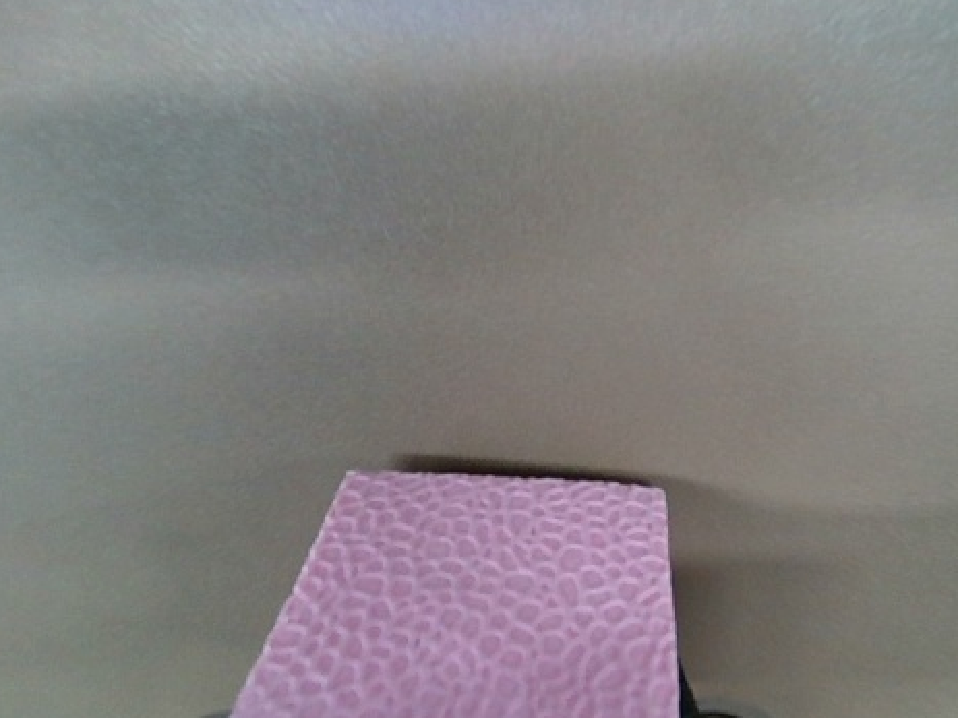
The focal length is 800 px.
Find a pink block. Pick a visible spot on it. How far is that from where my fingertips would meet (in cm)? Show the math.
Where the fingertips would meet: pixel (496, 652), depth ≈ 16.4 cm
Pink block: pixel (472, 632), depth ≈ 11.3 cm
Forward = object depth - fingertip depth = 11.3 - 16.4 = -5.1 cm
Right of the fingertips ≈ 0.0 cm
Down from the fingertips ≈ -2.2 cm
Distance = sqrt(forward^2 + right^2 + down^2) = sqrt((-5.1)^2 + 0.0^2 + (-2.2)^2) = 5.6 cm
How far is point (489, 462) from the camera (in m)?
0.157
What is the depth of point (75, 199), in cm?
14.9
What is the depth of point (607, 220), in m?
0.136
